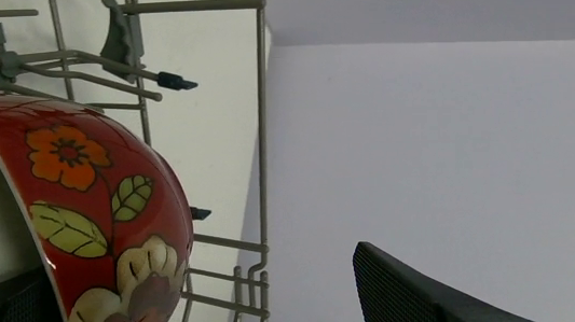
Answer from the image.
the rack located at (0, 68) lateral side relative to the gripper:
Left.
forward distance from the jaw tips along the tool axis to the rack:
10.1 cm.
